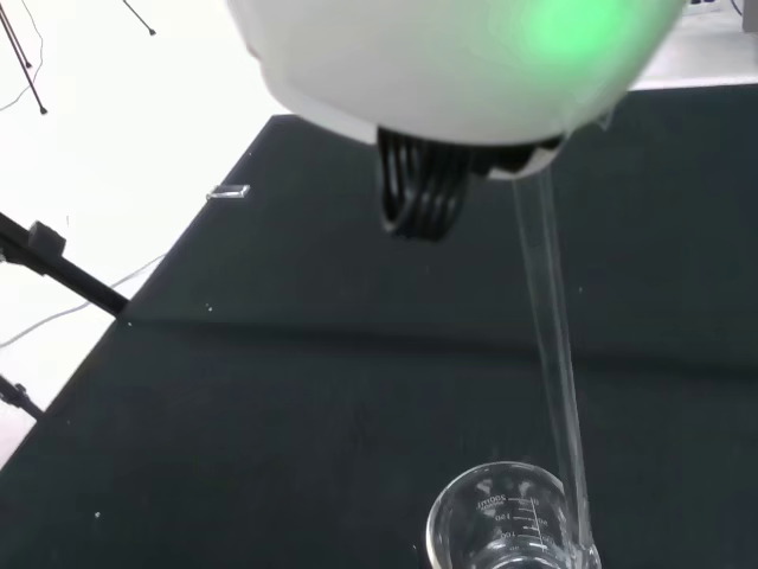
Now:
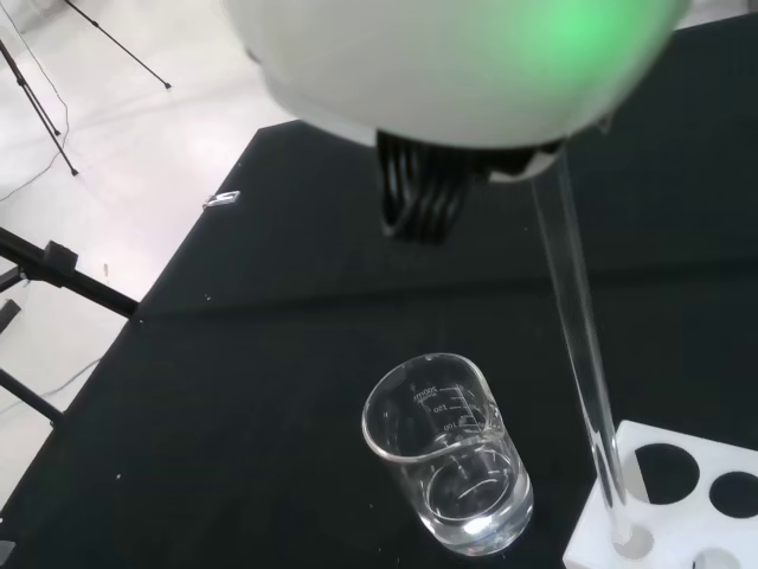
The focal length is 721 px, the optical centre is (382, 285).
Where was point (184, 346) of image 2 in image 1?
[178, 364]
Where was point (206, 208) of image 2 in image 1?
[210, 199]
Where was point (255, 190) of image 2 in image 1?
[265, 186]
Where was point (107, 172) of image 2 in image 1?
[78, 116]
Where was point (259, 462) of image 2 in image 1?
[265, 527]
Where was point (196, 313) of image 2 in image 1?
[194, 325]
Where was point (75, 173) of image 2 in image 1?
[44, 112]
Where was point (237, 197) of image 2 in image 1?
[246, 192]
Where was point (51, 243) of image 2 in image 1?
[37, 224]
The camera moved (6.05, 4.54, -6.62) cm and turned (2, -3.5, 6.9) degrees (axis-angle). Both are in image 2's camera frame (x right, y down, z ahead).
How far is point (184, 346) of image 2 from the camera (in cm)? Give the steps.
In image 1: (178, 364)
Lens distortion: small
Corrected for the turn = (178, 364) rotated by (-2, 3.5, -6.9) degrees = (236, 409)
Parallax in y = 409 - 346 = 63 px
Pixels from centre = 409 - 285 = 124 px
Depth = (focal length × move down - pixels from centre × move ahead) / parallax = (721 × 4.54 - 124 × (-6.62)) / 63 = (3273.34 - (-820.88)) / 63 = 4094.22 / 63 = 65.0 cm
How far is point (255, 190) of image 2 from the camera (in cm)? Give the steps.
In image 1: (265, 186)
Lens distortion: small
Corrected for the turn = (265, 186) rotated by (-2, 3.5, -6.9) degrees = (301, 224)
Parallax in x = 301 - 255 = 46 px
Pixels from centre = 301 - 382 = -81 px
Depth = (focal length × move right - pixels from centre × move ahead) / parallax = (721 × 6.05 - (-81) × (-6.62)) / 46 = (4362.05 - 536.22) / 46 = 3825.83 / 46 = 83.2 cm
